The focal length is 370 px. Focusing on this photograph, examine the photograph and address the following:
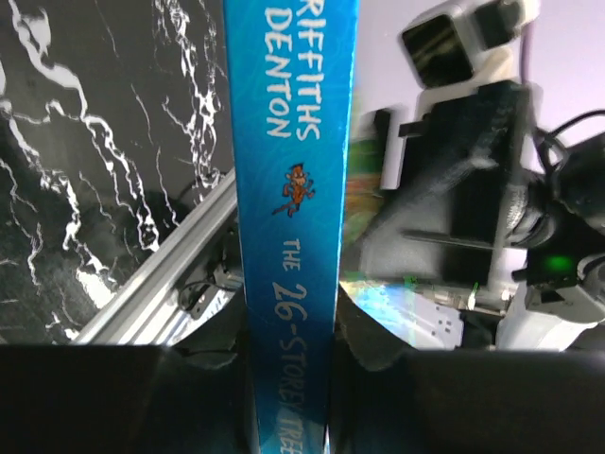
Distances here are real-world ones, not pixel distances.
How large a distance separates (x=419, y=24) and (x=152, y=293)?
0.330 m

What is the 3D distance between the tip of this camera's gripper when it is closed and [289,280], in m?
0.070

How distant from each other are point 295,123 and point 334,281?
0.034 metres

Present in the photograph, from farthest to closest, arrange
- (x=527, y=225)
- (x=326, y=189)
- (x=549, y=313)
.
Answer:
(x=549, y=313) > (x=527, y=225) > (x=326, y=189)

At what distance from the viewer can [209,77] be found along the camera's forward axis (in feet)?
1.277

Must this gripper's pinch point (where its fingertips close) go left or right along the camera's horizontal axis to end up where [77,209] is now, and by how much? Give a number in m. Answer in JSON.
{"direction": "left", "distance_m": 0.166}

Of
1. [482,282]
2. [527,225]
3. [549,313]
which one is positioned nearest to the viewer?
[482,282]

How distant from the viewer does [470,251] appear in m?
0.168

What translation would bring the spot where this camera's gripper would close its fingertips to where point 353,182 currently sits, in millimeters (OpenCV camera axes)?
(32, -49, 79)

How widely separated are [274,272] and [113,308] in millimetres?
302

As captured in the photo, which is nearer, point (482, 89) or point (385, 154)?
point (482, 89)

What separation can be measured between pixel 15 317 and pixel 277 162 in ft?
0.870

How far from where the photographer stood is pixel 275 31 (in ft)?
0.193

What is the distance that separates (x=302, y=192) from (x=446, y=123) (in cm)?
16.4

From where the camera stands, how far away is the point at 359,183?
22.5cm

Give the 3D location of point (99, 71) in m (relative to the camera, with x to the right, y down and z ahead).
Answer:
(-0.149, -0.116, 0.266)

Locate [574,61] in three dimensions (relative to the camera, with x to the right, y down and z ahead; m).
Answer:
(0.357, -0.224, 0.482)

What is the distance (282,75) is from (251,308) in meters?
0.050

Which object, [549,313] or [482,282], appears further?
[549,313]

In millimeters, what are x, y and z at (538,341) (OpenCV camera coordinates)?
(231, 110, 360)

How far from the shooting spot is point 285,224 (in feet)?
0.245

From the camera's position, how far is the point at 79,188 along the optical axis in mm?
270

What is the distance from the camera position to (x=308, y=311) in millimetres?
83

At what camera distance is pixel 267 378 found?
92 mm

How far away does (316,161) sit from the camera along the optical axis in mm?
68

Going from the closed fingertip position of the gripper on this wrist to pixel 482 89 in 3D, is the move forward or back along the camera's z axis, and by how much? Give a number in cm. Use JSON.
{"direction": "forward", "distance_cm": 3.0}

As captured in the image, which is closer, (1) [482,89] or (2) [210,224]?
(1) [482,89]
